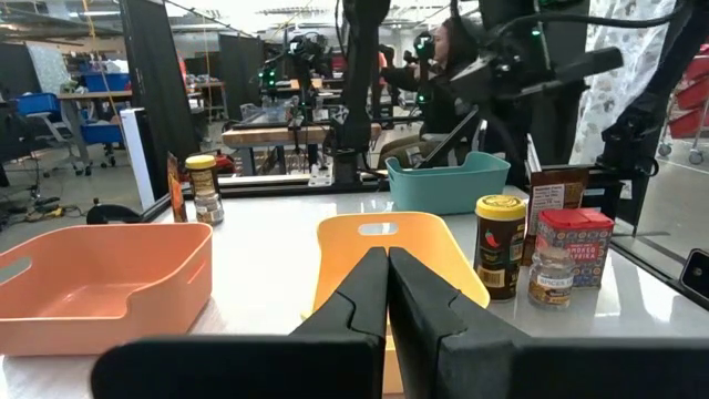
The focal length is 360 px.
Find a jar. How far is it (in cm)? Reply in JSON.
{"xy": [501, 210], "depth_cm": 35.8}
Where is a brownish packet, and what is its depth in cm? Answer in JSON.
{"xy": [557, 187], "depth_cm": 42.0}
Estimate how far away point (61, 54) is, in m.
3.650
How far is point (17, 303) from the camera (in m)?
0.370
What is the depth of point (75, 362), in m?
0.326
